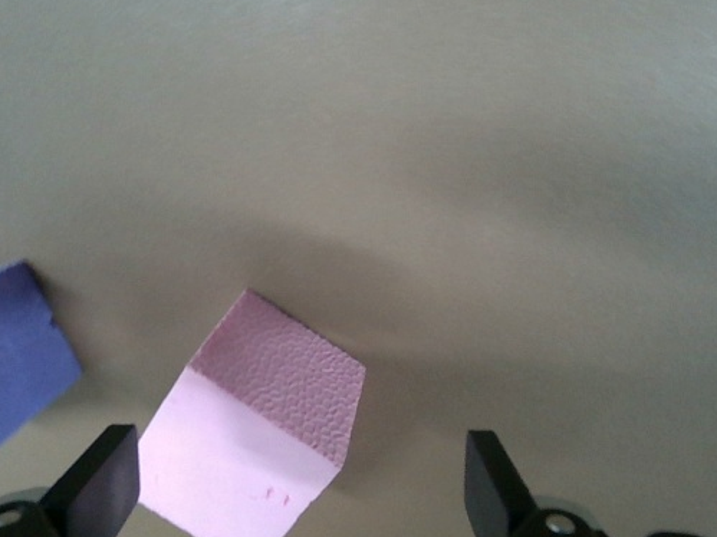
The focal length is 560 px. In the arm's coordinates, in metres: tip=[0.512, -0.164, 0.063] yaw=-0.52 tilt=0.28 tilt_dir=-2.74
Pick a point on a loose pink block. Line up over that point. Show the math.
Loose pink block: at (255, 451)
Going straight down, the gripper lands at: (321, 405)
Gap right in the image ≈ -0.019 m
Gap up in the image ≈ -0.009 m
Image right, in the arm's axes = (cos(yaw), sin(yaw)) = (cos(-0.52), sin(-0.52)) = (0.868, -0.497)
Image up, in the arm's axes = (-sin(yaw), cos(yaw)) = (0.497, 0.868)
Move = gap right * image right + gap up * image up = -0.019 * (0.868, -0.497) + (-0.009) * (0.497, 0.868) = (-0.021, 0.002) m
Goal = tip + move = (0.512, -0.164) + (-0.021, 0.002) = (0.491, -0.162) m
Length of the move = sqrt((-0.021)^2 + 0.002^2) = 0.021 m
Lined up already (within 0.02 m)? 0.021 >= 0.02, so no
